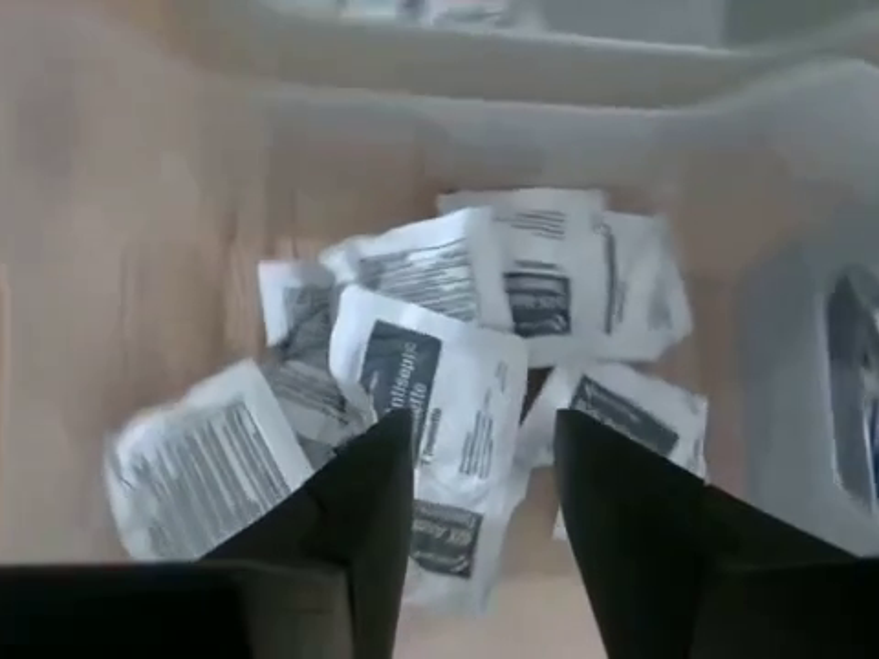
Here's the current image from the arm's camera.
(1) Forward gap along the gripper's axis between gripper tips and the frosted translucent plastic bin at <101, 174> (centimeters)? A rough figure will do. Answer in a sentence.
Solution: The along-axis distance from the fingertips to the frosted translucent plastic bin at <101, 174> works out to 8 centimeters.
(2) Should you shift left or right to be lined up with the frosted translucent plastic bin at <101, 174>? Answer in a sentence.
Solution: To line up with the frosted translucent plastic bin at <101, 174>, the gripper must shift left.
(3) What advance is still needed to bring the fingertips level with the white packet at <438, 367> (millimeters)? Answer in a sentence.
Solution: The forward offset of the white packet at <438, 367> from the gripper's fingertips along the gripper's axis is 56 millimeters.
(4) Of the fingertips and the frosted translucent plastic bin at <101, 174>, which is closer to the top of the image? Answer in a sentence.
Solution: The frosted translucent plastic bin at <101, 174> is nearer the top of the image than the fingertips.
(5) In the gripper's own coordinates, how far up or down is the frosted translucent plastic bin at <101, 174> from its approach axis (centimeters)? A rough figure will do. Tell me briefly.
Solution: Shift 4 centimeters up.
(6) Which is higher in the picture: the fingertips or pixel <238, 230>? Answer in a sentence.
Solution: Pixel <238, 230> is higher in the picture.
